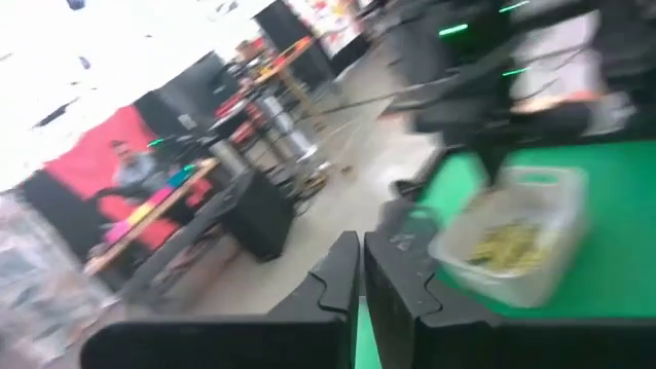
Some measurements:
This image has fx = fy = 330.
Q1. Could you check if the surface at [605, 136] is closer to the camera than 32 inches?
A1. Yep

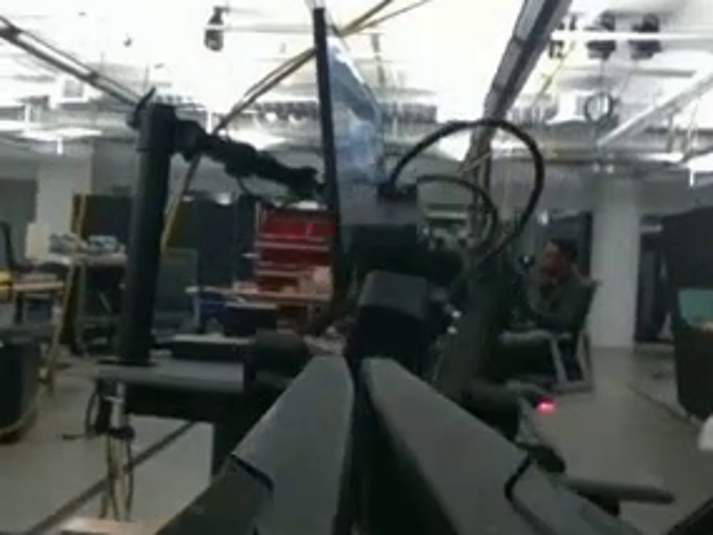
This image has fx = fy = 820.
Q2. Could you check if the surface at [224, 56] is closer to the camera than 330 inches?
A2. Yep

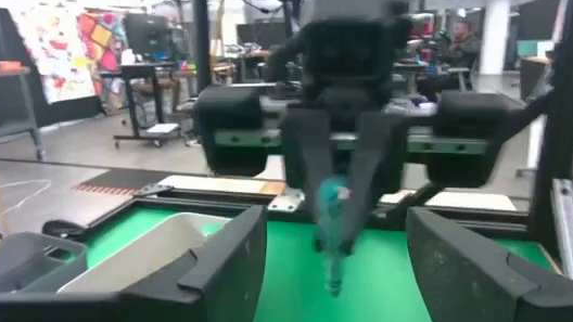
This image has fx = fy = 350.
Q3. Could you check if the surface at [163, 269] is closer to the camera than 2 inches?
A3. Nope

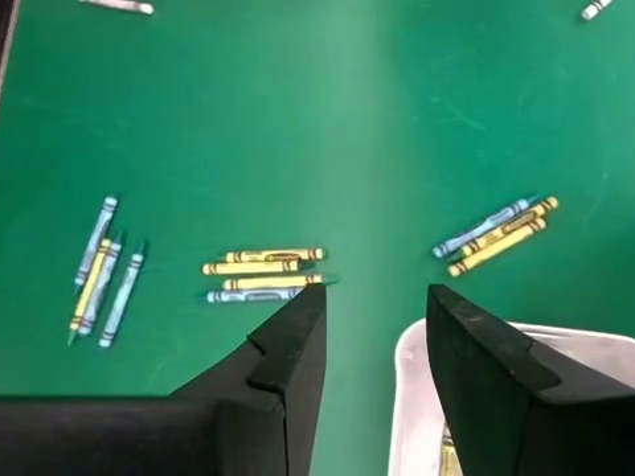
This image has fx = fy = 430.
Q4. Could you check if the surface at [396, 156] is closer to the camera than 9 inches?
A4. Nope

